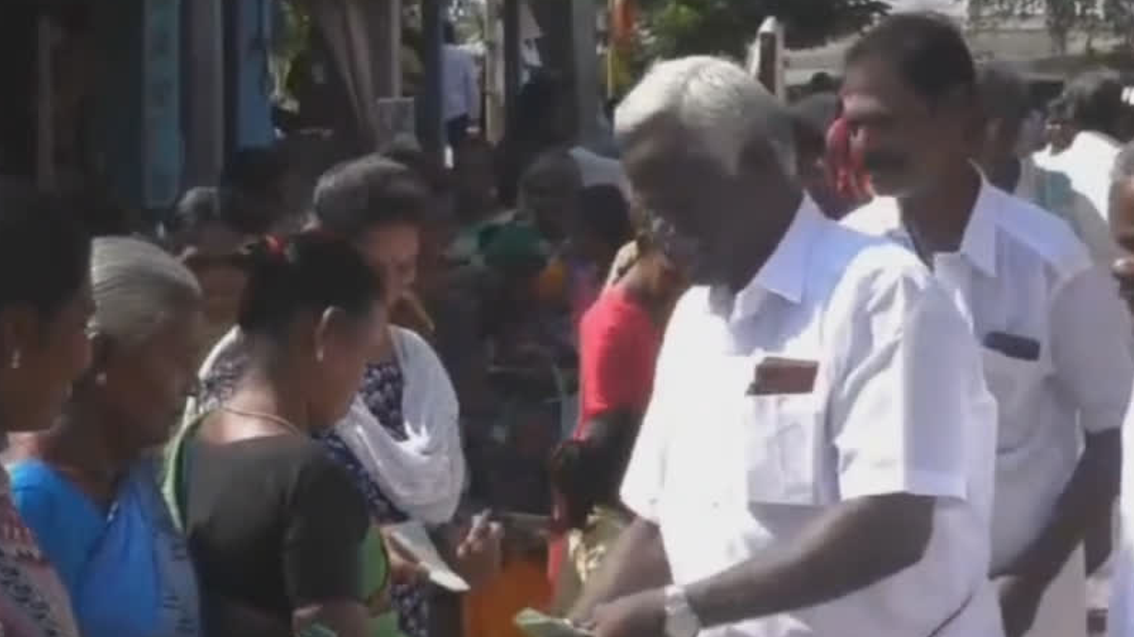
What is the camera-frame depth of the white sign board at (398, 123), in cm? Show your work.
Edge pixels: (395, 96), (395, 141)
True size across the line of sight ≈ 21.4 cm
Size in pixels = 141 - 96 = 45 px
Focal length ≈ 2730 px
Depth = focal length * true size / size in pixels = 2730 * 21.4 / 45 = 1298.3 cm
